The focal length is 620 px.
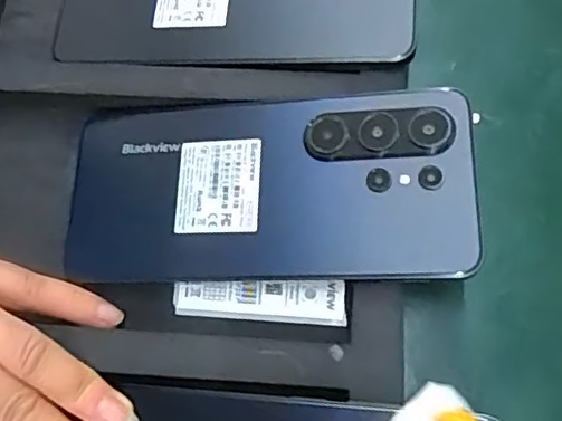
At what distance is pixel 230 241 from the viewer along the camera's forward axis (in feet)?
0.827

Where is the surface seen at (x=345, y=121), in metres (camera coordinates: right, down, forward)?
(0.026, -0.037, 0.253)

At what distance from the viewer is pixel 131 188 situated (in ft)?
0.884

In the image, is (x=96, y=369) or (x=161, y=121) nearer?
(x=96, y=369)

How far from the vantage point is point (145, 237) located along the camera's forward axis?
260 mm

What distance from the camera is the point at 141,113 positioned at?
0.911 feet

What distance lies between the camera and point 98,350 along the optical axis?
0.243 metres

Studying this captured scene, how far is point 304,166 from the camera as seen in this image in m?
0.253

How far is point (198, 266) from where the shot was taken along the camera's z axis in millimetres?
251

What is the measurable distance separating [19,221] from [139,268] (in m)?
0.069

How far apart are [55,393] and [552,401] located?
7.54 inches

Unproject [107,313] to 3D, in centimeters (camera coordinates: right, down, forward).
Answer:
(-7.1, 4.2, 25.6)

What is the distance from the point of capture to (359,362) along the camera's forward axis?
0.237 metres

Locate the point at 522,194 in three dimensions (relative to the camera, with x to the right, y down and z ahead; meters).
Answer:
(0.108, -0.007, 0.281)

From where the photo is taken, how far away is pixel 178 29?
285 mm

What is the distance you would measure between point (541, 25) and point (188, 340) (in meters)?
0.228

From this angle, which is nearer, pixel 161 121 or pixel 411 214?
pixel 411 214

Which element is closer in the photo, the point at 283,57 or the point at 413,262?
the point at 413,262

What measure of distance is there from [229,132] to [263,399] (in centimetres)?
10.9

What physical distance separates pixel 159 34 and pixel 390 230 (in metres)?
0.141

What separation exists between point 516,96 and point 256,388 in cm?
18.2
